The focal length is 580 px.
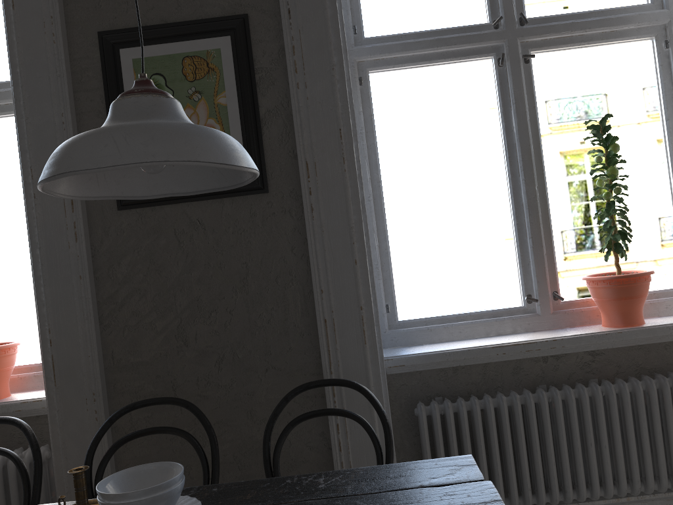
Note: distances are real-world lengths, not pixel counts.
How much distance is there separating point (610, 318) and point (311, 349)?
1.15 metres

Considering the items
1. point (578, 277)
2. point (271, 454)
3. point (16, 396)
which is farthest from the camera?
point (578, 277)

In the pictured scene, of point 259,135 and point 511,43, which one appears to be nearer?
point 259,135

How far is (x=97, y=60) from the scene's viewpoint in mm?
2007

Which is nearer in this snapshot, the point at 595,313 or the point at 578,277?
the point at 595,313

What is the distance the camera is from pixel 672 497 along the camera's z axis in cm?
215

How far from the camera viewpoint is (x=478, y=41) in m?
2.37

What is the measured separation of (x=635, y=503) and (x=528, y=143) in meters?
1.42

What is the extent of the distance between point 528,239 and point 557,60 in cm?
428

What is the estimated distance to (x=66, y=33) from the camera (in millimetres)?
2006

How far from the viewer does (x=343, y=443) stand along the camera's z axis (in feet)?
6.42

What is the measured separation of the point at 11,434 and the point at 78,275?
0.75 meters

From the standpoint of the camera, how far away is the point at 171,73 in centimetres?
200

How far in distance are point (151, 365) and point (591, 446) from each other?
1.58 m

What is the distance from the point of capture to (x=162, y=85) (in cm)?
200

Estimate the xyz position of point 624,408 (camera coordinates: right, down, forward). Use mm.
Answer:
(945, 560, 2097)

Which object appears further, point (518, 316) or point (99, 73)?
point (518, 316)

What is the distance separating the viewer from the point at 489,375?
2.20m

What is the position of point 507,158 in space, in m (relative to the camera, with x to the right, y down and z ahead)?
(0.60, -0.39, 2.39)

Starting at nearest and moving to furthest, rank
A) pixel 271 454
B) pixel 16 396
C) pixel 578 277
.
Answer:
1. pixel 271 454
2. pixel 16 396
3. pixel 578 277

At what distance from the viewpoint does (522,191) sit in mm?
2366

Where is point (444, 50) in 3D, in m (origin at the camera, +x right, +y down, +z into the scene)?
(0.34, -0.83, 2.39)

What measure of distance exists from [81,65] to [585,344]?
205 centimetres
